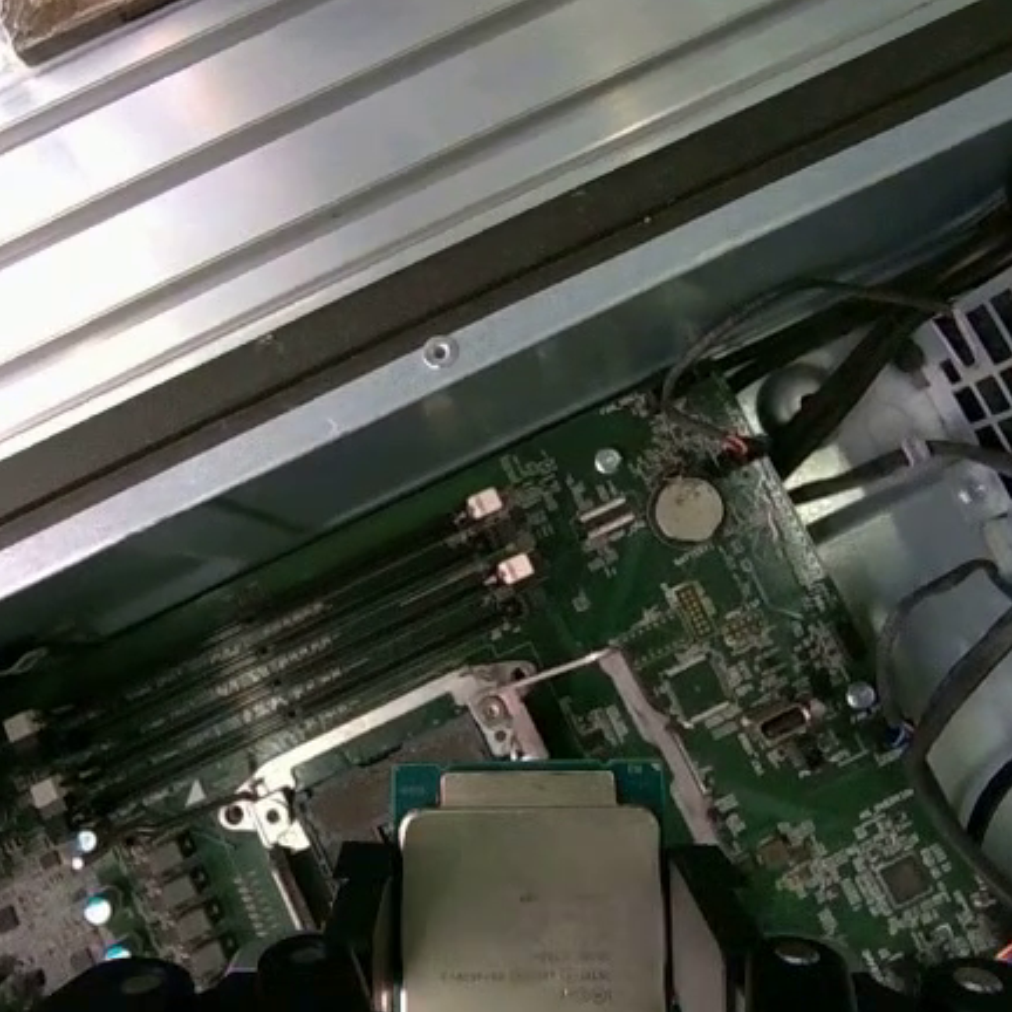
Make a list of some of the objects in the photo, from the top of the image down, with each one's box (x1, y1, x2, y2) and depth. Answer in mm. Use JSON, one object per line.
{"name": "black cable", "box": [658, 279, 949, 410], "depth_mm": 242}
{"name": "black memory slot", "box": [75, 607, 499, 815], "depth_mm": 274}

